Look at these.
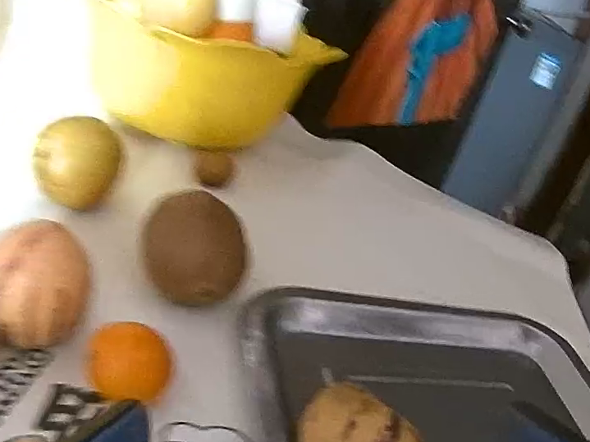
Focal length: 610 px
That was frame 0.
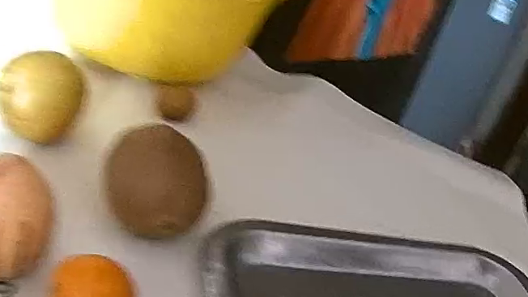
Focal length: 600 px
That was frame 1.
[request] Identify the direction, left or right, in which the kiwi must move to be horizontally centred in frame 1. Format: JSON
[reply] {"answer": "right"}
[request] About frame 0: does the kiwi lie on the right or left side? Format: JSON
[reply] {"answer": "left"}
